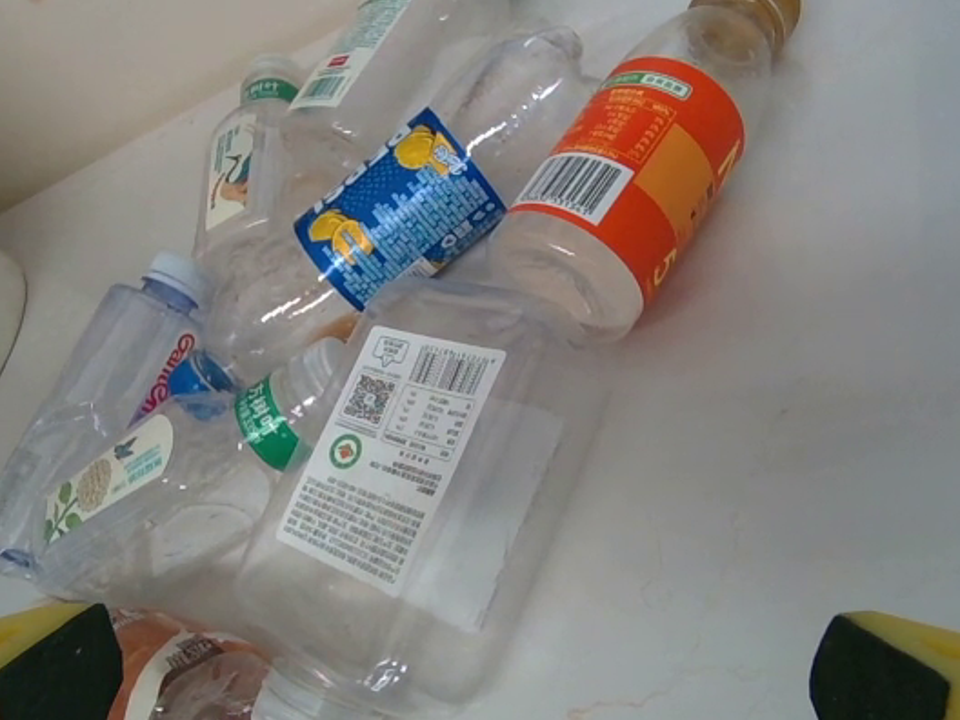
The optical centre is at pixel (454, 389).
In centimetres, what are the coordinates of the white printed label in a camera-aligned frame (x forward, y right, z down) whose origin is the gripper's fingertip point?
(12.9, -1.1, 0.1)

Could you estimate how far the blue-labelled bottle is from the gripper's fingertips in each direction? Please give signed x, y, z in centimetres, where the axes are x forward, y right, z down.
(19.5, -2.1, -10.7)

